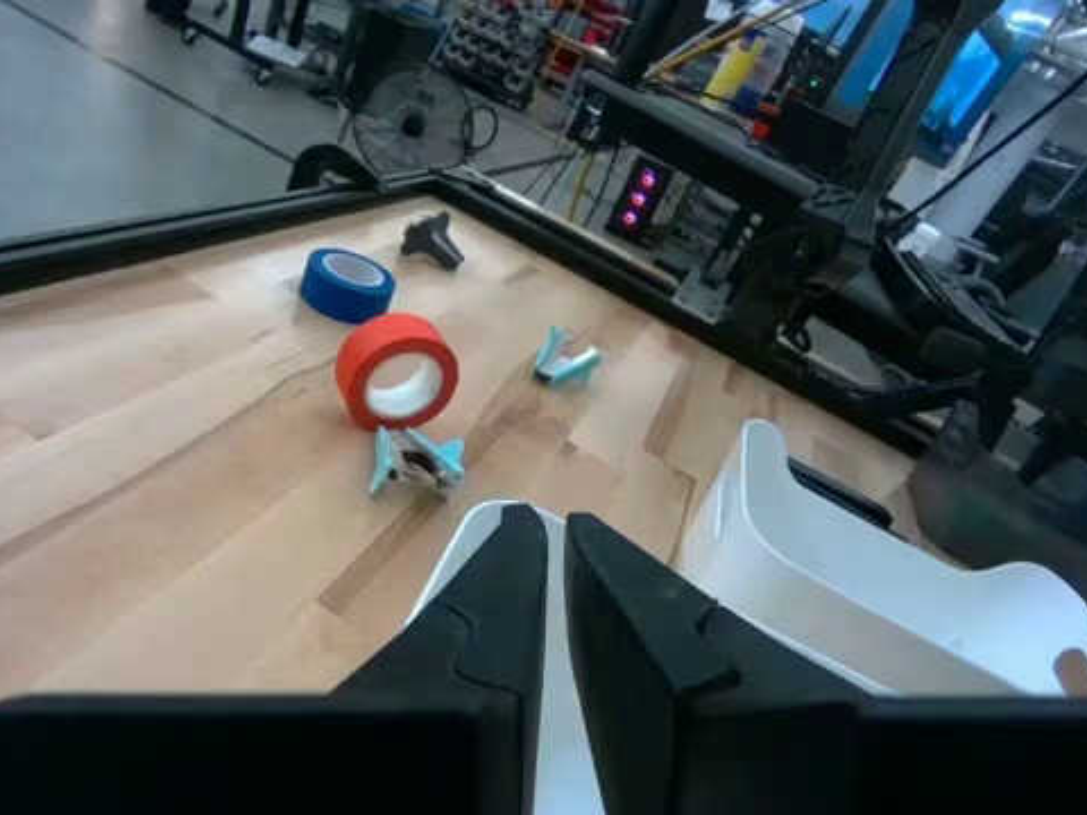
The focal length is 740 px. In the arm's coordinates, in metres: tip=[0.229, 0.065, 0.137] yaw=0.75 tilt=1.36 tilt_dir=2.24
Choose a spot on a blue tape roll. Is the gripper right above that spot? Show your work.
Blue tape roll: pixel (349, 281)
Spot straight below the gripper: below the image
Gap right in the image ≈ -0.055 m
Gap up in the image ≈ 0.362 m
Image right, in the arm's axes = (cos(yaw), sin(yaw)) = (cos(0.75), sin(0.75)) = (0.732, 0.682)
Image up, in the arm's axes = (-sin(yaw), cos(yaw)) = (-0.682, 0.732)
Move = gap right × image right + gap up × image up = -0.055 × (0.732, 0.682) + 0.362 × (-0.682, 0.732) = (-0.287, 0.227) m
New position = tip + move = (0.229, 0.065) + (-0.287, 0.227) = (-0.058, 0.292) m
Length of the move = √((-0.287)² + 0.227²) = 0.366 m
Lined up (within 0.02 m)? 0.366 ≥ 0.02, so no
